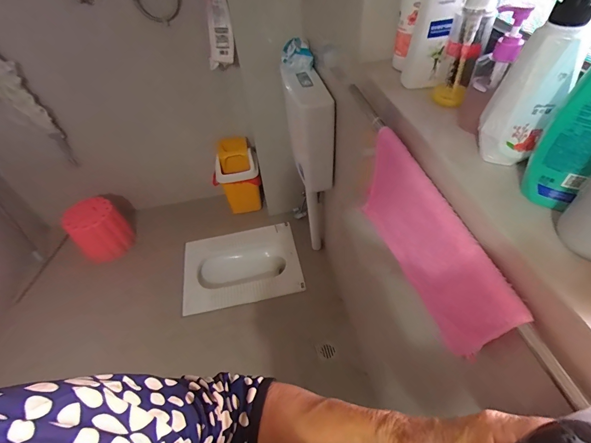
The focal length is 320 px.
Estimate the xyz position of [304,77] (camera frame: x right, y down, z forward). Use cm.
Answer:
(2.9, -48.2, 106.3)

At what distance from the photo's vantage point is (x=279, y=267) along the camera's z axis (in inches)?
65.16

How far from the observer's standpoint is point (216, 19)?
116.8cm

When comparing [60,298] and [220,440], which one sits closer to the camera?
[220,440]

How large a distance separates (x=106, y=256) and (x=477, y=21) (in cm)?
181.0

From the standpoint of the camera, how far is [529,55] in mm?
343

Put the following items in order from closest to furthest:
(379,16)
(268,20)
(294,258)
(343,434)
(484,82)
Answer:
(343,434) → (484,82) → (379,16) → (268,20) → (294,258)

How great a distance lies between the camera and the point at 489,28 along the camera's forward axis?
0.46 metres

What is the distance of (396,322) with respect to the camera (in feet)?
4.24

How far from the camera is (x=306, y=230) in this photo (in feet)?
5.58

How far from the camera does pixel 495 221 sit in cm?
42.3

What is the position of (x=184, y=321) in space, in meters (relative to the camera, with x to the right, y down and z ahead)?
(-0.512, 0.462, 1.464)

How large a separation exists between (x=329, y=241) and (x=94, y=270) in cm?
113.5

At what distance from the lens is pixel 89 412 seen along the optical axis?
0.20 m

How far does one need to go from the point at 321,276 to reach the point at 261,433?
1.22 m

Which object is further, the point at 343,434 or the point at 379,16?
the point at 379,16

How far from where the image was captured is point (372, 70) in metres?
0.69

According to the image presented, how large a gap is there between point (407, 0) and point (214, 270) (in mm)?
1382

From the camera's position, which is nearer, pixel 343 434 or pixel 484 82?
pixel 343 434

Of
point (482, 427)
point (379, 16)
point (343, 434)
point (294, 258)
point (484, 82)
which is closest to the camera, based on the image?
point (482, 427)

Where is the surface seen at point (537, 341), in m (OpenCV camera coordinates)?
(0.240, 0.119, 0.314)

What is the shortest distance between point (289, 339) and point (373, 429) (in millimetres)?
1208

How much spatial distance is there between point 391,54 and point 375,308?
39.30 inches
